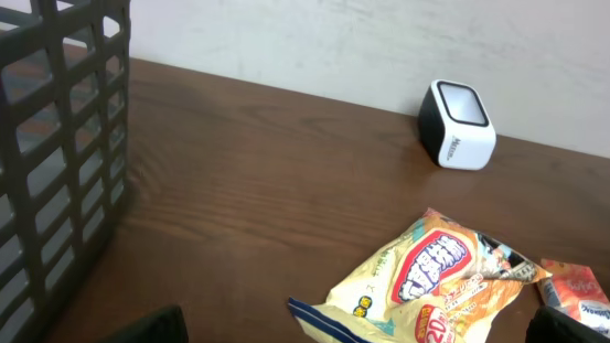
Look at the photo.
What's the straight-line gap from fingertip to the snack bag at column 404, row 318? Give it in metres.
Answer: ~0.170 m.
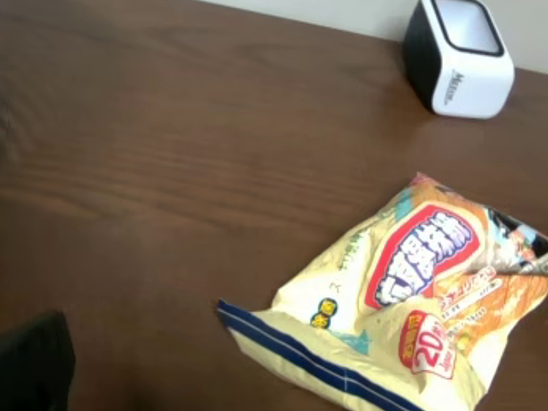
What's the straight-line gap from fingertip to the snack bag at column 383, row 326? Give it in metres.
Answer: ~0.171 m.
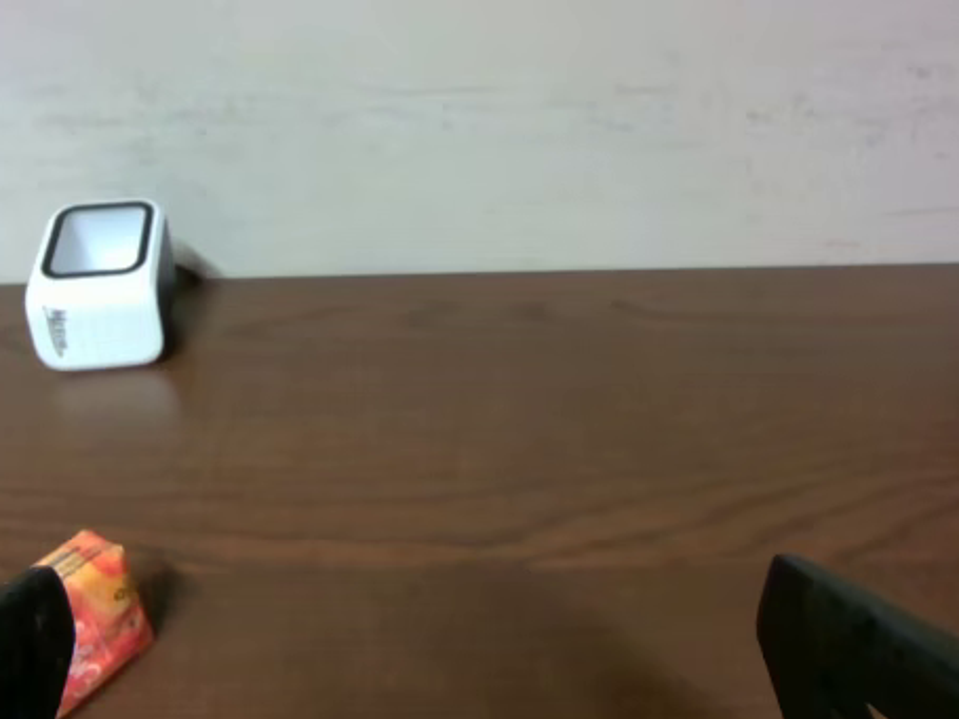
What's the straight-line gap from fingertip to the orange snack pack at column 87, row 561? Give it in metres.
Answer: ~0.194 m.
